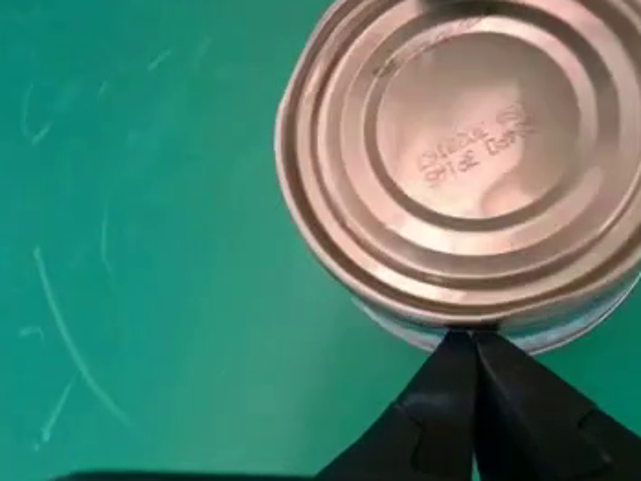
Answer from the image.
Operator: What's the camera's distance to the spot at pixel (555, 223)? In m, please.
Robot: approximately 0.101 metres
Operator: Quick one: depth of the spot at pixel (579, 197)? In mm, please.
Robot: approximately 101 millimetres
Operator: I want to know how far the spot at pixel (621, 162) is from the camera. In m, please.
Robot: approximately 0.099 metres
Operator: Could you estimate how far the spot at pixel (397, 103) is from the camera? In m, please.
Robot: approximately 0.118 metres
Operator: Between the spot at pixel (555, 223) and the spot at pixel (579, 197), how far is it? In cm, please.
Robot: approximately 0.6 centimetres
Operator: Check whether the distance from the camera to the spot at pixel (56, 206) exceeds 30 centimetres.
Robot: no
